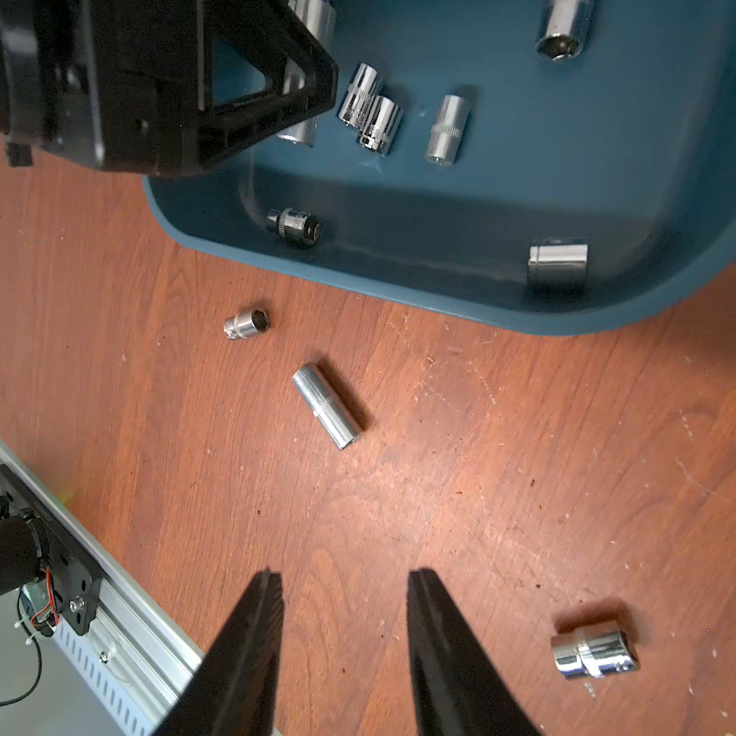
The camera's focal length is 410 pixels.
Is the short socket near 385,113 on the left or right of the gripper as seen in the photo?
It's right for the short socket near 385,113.

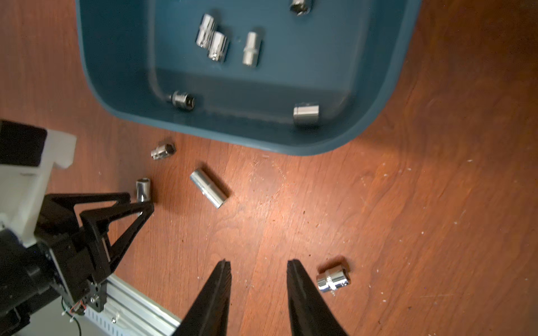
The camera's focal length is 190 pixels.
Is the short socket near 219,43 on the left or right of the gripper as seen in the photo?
It's left for the short socket near 219,43.

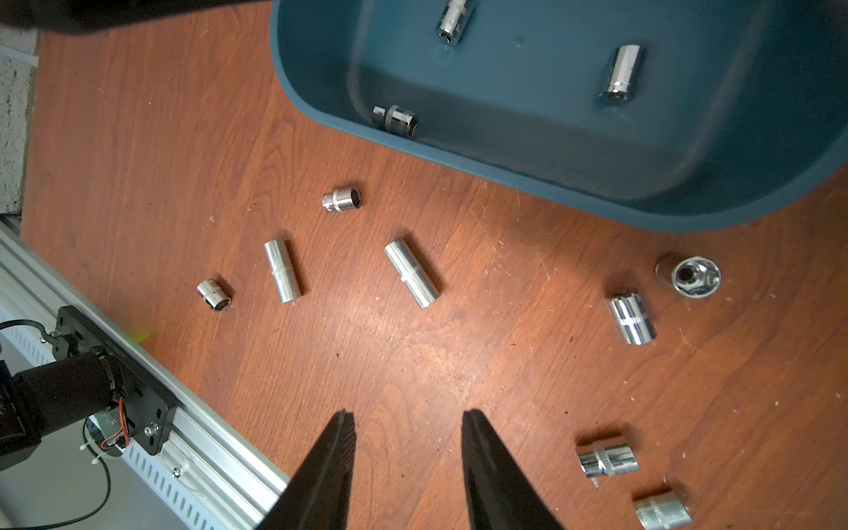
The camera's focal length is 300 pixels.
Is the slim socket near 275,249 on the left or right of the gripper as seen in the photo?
It's left for the slim socket near 275,249.

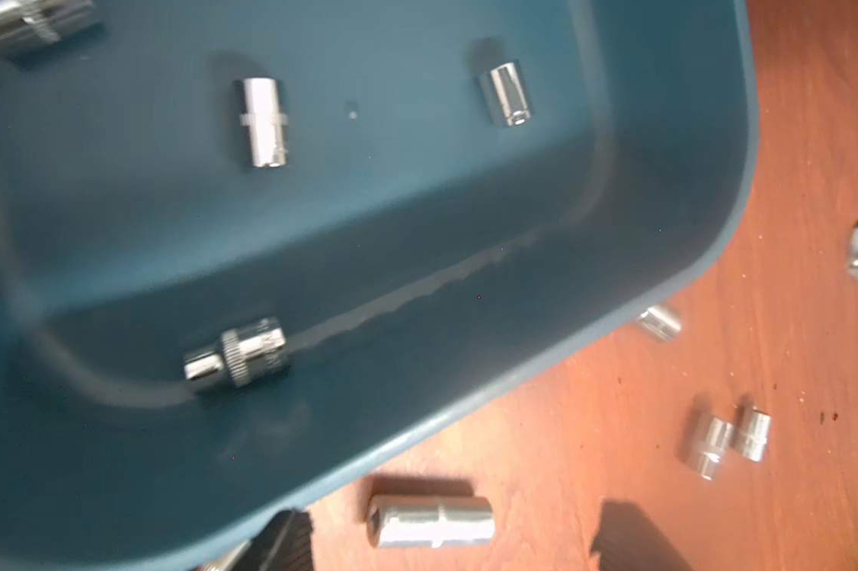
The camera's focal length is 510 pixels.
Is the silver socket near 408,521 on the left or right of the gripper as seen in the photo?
It's left for the silver socket near 408,521.

